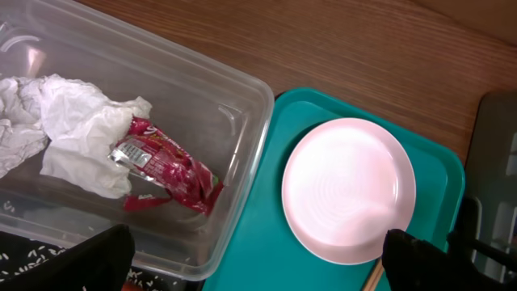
How far sideways must you move the gripper to be aligned with the red wrapper at (x=146, y=152) (meters)? Answer: left by 0.107
Where is the large teal serving tray at (x=268, y=263) vertically relative to where my hand is pointing, in the wrist camera image (meters)? Answer: down by 0.208
Relative to my gripper, is the large teal serving tray at (x=268, y=263) on the left or the right? Answer: right
Looking down the gripper's axis, how far ahead of the tips is the pale pink plate at (x=349, y=190) (meters)? Answer: 0.220
What is the remaining forward travel for the fingers to reach the large teal serving tray at (x=268, y=263) (meters)? Answer: 0.162
How far must the arm move sideways so the gripper is aligned with the pale pink plate at (x=349, y=190) (meters)? Answer: right by 0.121
